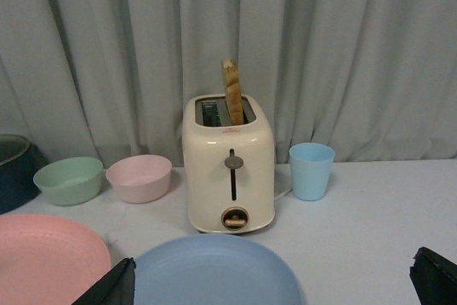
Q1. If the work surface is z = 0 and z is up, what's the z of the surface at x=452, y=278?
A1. It's 0.272 m up.

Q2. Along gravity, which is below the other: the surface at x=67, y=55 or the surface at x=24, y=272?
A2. The surface at x=24, y=272 is lower.

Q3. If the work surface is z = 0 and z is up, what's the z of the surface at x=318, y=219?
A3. It's 0.000 m up.

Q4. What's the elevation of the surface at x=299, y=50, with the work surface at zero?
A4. Its height is 0.241 m.

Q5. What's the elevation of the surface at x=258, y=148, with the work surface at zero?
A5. It's 0.150 m up.

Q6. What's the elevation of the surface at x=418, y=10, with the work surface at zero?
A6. It's 0.301 m up.

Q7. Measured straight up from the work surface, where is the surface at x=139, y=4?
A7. It's 0.320 m up.

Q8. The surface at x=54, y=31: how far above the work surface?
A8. Its height is 0.284 m.

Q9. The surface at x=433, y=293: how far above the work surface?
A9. Its height is 0.263 m.

